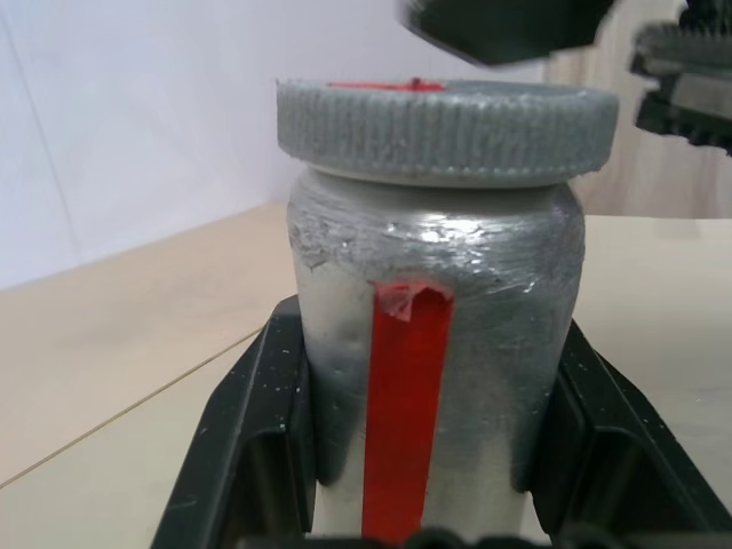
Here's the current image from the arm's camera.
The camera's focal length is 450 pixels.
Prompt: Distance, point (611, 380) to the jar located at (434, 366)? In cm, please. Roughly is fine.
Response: about 3 cm

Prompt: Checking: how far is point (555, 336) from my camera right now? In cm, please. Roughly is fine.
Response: about 6 cm

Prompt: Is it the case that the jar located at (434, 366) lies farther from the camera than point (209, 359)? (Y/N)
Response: N

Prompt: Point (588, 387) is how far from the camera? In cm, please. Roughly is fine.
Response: about 6 cm

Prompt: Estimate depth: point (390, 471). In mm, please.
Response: about 66 mm

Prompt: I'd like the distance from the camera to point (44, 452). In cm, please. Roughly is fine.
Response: about 26 cm

